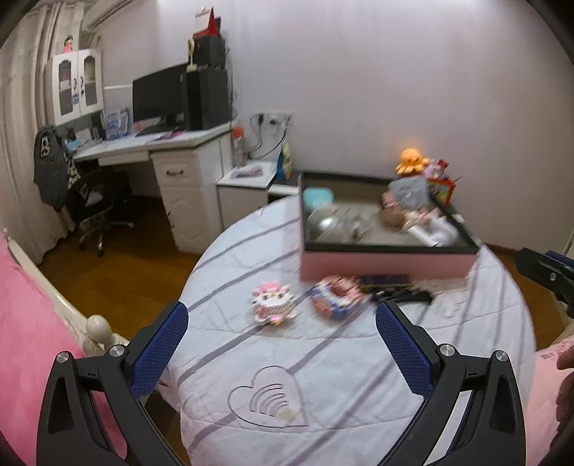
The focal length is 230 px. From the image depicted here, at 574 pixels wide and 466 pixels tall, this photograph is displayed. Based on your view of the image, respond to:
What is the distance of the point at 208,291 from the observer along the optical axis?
10.26 inches

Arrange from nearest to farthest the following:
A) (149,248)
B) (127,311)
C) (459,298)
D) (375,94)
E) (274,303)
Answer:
(274,303)
(459,298)
(127,311)
(375,94)
(149,248)

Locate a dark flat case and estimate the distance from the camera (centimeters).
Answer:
[384, 279], 27.3 centimeters

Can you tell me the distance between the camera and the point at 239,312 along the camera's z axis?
0.238 meters

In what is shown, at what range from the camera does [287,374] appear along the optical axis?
0.181 m

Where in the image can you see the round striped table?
[341,362]

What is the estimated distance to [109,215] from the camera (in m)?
1.489

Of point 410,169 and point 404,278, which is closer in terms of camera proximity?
point 404,278

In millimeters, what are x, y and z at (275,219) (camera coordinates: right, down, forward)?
(-21, -23, 400)

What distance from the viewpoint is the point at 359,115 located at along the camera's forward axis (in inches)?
47.87

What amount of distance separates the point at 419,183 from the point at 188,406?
47.7cm

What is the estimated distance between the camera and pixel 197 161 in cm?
101.2

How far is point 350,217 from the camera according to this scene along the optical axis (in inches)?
15.98

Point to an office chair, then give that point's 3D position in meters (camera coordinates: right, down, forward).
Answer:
(98, 212), at (-1.382, -0.161, 1.233)

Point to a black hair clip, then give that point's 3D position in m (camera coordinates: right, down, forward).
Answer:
(402, 296), at (0.148, 0.080, 0.255)

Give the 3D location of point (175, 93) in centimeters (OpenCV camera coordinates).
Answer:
(-72.5, -92.5, 115.6)

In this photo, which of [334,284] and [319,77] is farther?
[319,77]

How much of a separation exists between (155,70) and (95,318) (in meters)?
1.788

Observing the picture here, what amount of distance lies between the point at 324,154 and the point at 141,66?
1674 mm

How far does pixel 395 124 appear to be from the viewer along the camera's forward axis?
1.189 m

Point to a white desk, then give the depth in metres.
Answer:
(149, 149), 0.998 metres

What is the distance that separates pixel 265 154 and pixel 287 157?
237mm
